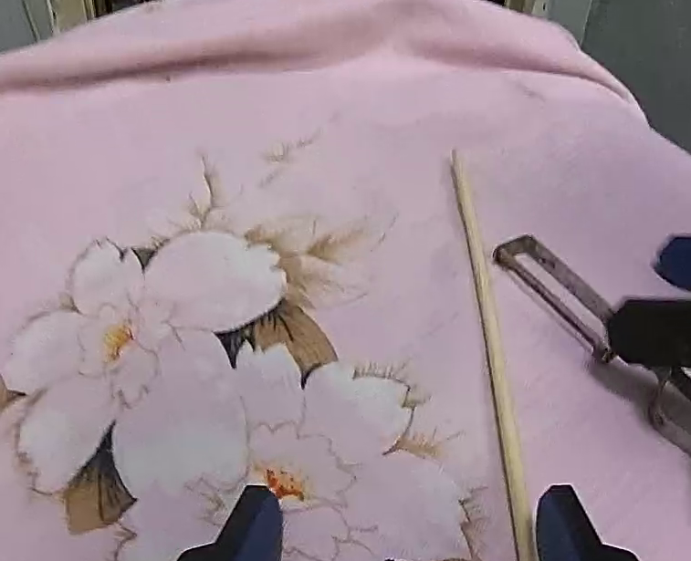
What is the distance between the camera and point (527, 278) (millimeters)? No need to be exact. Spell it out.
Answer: one hundred eighty-one millimetres
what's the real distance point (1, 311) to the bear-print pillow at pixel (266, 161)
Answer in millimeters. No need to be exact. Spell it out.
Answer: not found
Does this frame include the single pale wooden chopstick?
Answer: yes
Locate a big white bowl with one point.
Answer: not in the image
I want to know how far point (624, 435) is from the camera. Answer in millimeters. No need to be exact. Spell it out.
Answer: one hundred thirty-nine millimetres
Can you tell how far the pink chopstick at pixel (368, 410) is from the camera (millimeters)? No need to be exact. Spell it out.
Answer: not in this picture
